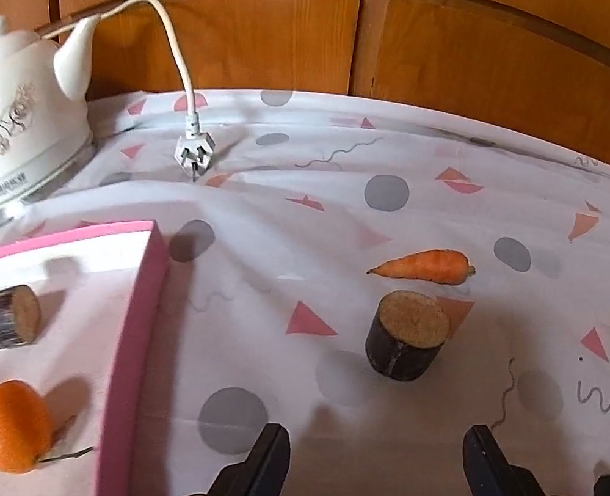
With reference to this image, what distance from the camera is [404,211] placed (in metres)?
0.261

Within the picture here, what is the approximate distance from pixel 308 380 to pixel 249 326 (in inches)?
1.64

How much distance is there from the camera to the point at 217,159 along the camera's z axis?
12.61 inches

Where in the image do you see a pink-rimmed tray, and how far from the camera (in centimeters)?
[124,388], 13.6 centimeters

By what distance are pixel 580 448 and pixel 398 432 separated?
100mm

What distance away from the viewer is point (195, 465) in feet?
0.421

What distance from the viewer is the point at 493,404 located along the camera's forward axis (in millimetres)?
153

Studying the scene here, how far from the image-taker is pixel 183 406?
14.8 centimetres

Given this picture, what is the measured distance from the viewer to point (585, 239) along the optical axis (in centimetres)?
24.8

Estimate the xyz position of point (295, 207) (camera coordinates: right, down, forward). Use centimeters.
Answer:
(-0.7, -2.6, 24.3)

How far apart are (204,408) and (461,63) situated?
38.2cm

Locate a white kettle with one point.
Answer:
(17, 113)

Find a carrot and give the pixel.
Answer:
[424,266]

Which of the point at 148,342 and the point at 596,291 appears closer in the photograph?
the point at 148,342

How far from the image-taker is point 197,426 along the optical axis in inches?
5.55

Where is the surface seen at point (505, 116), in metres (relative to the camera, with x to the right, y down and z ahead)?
(0.211, -0.158, 0.360)

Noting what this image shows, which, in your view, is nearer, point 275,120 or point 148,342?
point 148,342

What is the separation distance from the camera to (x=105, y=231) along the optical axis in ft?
0.661

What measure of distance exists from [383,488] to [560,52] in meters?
0.430

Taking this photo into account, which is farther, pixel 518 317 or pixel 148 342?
pixel 518 317
